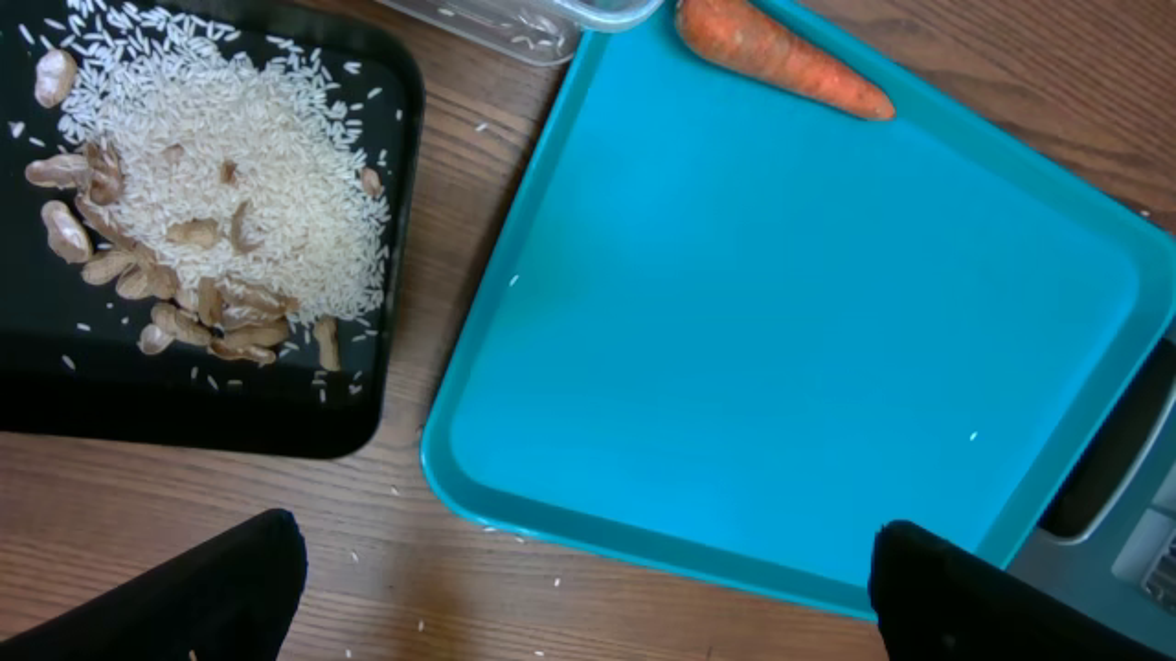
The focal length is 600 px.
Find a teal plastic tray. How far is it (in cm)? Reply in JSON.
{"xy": [822, 311], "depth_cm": 34.0}
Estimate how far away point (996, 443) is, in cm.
39.7
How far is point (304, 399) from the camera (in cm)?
29.7
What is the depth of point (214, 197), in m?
0.258
